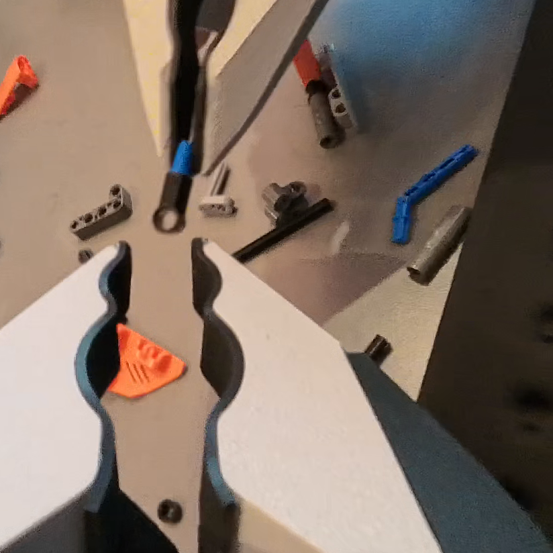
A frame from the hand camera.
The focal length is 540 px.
The spot at pixel [460, 295] is at a depth of 0.157 meters.
Along the camera's viewing axis, the spot at pixel [300, 349] is 0.098 meters out.
The tabletop at [61, 91] appears at a camera distance of 0.314 meters.
The spot at pixel [286, 382] appears at a camera distance of 0.090 meters.
The spot at pixel [463, 243] lies at roughly 0.164 meters from the camera.
